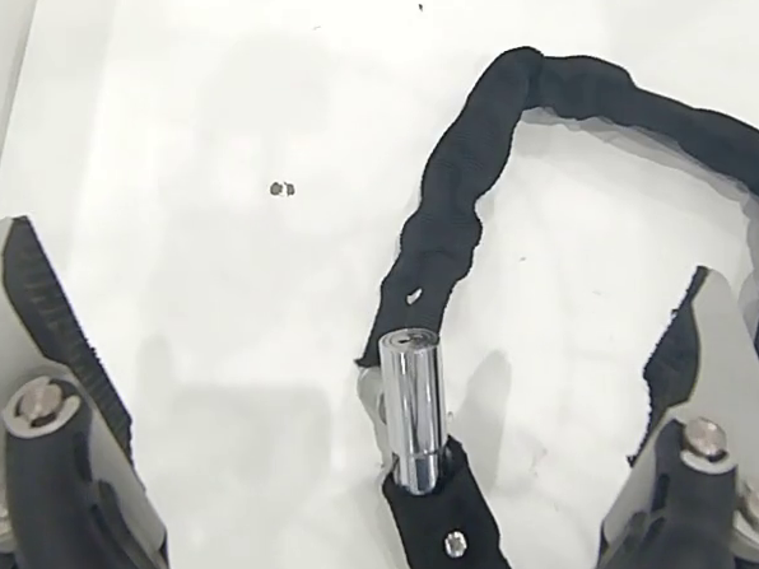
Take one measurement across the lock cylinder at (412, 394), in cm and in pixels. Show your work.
Physical span ≈ 5.0 cm
Edges: (407, 330), (421, 494)
Span in the image = √((421 − 407)² + (494 − 330)²) = 165 px
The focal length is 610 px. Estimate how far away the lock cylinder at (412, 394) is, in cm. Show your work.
Distance = focal length × physical span ÷ span in the image = 610 × 5.0 ÷ 165 = 18.5 cm
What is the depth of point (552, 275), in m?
0.237
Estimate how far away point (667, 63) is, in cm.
27.2
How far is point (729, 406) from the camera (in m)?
0.091
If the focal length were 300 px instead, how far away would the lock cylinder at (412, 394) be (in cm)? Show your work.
Distance = focal length × physical span ÷ span in the image = 300 × 5.0 ÷ 165 = 9.1 cm
